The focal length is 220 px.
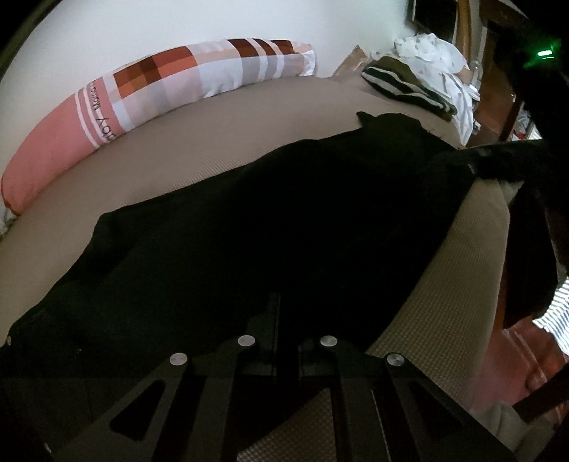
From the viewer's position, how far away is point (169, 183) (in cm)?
22.9

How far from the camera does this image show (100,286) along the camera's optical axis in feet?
0.420

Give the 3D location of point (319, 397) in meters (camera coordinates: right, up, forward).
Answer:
(0.021, -0.094, 0.106)

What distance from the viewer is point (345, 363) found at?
2.53 inches

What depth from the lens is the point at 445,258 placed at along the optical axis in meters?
0.167

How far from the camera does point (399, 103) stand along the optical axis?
1.798ft

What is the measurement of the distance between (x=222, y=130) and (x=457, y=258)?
0.359m

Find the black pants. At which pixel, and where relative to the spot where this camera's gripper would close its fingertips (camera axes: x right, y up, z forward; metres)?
(248,220), offset (-0.028, 0.051, 0.037)

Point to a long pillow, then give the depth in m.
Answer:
[159,85], 0.303 m

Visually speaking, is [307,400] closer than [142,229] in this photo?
Yes

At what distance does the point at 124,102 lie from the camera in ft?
0.907

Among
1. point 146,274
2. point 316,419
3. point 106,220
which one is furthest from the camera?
point 106,220

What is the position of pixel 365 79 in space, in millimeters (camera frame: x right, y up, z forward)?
(293, 590, 599)

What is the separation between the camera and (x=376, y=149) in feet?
0.854

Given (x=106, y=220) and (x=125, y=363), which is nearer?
(x=125, y=363)

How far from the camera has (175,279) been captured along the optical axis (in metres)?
0.134

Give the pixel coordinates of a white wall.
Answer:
(213,21)

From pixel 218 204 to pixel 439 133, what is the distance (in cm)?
51.5

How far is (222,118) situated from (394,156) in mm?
289

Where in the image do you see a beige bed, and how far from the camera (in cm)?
(213,141), 28.2 cm

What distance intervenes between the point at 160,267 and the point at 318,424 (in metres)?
0.149
